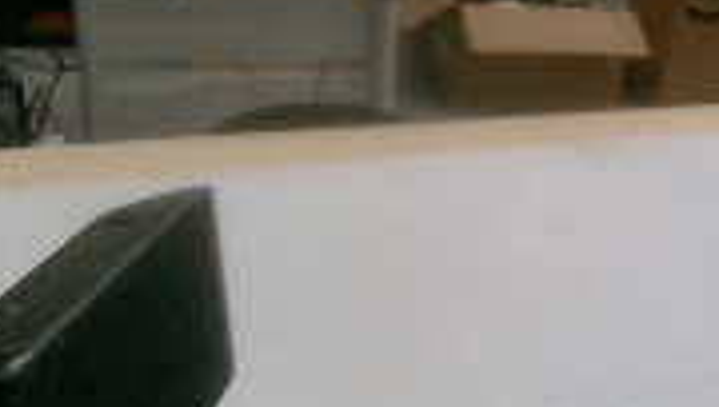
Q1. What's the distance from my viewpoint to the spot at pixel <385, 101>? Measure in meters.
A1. 1.90 m

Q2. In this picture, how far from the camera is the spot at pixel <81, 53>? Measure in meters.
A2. 1.70 m

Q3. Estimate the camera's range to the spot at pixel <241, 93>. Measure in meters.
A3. 2.12 m

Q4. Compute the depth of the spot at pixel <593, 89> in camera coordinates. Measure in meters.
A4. 2.40 m

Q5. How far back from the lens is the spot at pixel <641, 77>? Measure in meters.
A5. 2.54 m

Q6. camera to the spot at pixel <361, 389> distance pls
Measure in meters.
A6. 0.27 m

